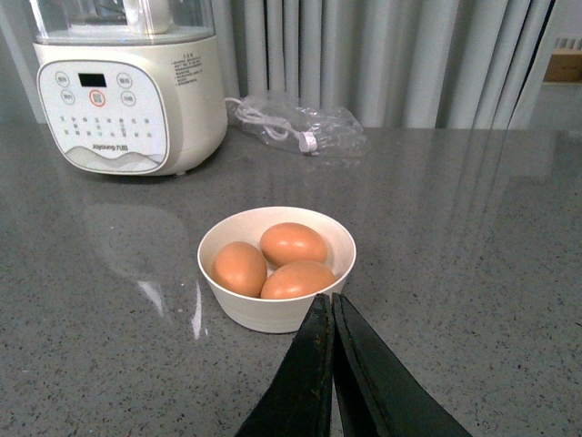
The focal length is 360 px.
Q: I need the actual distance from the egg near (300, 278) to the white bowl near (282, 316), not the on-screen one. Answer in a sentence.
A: The segment joining the egg near (300, 278) and the white bowl near (282, 316) has a length of 2.9 cm.
